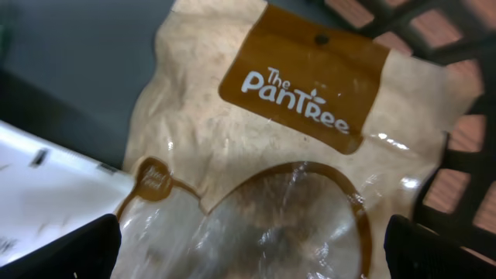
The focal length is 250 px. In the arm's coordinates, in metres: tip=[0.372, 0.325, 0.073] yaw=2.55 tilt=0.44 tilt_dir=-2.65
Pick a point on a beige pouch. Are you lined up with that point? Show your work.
Beige pouch: at (293, 119)
Going straight down, the gripper lands at: (233, 202)
Offset right in the image ≈ 0.030 m
Offset up in the image ≈ 0.042 m
Image right, in the arm's axes = (cos(yaw), sin(yaw)) = (cos(2.55), sin(2.55)) = (-0.830, 0.558)
Image up, in the arm's axes = (-sin(yaw), cos(yaw)) = (-0.558, -0.830)
Move = offset right · image right + offset up · image up = 0.030 · (-0.830, 0.558) + 0.042 · (-0.558, -0.830) = (-0.048, -0.018) m
Target = tip + move = (0.372, 0.325) + (-0.048, -0.018) = (0.324, 0.307) m
Length of the move = √((-0.048)² + (-0.018)²) = 0.051 m
Lined up (within 0.02 m)? 0.051 ≥ 0.02, so no
